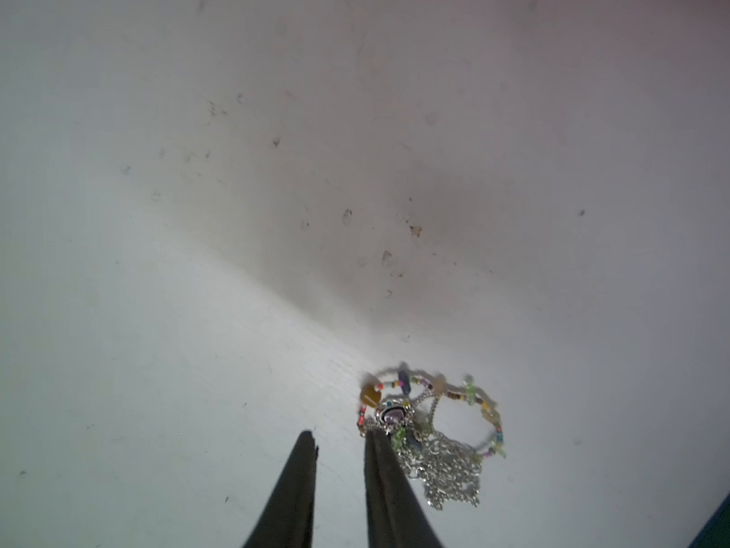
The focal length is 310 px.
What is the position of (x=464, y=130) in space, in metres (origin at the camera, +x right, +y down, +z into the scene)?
(0.036, -0.049, 0.115)

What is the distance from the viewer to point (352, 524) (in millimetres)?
153

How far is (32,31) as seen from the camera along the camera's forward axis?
0.101m

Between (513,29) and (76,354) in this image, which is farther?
(76,354)

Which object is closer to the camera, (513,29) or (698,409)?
(513,29)

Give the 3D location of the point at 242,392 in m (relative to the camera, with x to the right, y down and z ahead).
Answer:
(-0.055, 0.050, 0.135)

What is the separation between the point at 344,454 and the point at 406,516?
8.8 centimetres

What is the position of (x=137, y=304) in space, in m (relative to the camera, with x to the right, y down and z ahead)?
(-0.098, 0.012, 0.125)

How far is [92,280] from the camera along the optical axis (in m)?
0.122

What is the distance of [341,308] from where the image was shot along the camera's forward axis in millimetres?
128

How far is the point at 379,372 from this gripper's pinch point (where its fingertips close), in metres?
0.043

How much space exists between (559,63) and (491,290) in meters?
0.078

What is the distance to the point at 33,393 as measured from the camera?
0.133 metres

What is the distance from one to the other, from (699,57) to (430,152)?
9.3 centimetres

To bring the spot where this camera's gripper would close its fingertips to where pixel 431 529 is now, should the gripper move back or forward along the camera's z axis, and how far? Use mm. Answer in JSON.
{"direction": "back", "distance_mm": 33}

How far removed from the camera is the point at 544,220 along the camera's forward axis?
0.123 metres

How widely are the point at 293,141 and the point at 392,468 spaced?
0.341 feet

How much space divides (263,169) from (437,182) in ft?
0.219

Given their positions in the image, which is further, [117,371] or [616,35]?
[117,371]

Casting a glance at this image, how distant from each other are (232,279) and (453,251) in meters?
0.091

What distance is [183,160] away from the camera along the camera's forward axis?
0.371 feet

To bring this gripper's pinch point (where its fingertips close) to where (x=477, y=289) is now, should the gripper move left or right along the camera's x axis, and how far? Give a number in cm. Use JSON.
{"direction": "right", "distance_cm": 5.2}

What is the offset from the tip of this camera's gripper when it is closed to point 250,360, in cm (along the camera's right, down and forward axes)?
(-4.3, -1.4, 3.7)

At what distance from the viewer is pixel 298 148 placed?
0.374ft

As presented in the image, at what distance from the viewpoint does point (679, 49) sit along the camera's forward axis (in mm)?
112
